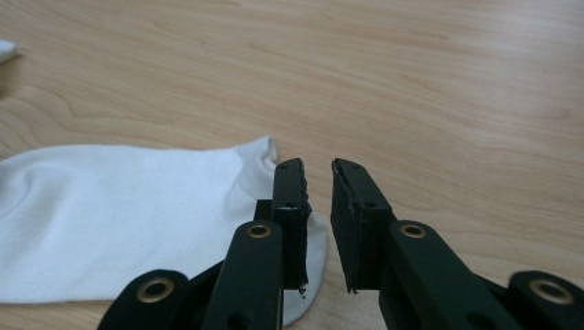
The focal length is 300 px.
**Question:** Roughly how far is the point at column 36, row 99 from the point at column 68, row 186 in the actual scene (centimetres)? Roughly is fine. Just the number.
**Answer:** 9

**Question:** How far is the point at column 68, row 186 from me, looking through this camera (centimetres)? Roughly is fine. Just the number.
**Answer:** 15

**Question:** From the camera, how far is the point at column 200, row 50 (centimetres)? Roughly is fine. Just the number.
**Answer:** 22

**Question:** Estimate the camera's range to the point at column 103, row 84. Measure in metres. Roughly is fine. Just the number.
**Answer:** 0.20

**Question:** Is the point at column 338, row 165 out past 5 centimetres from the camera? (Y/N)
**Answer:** Y

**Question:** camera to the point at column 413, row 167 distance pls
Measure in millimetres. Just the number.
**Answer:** 155

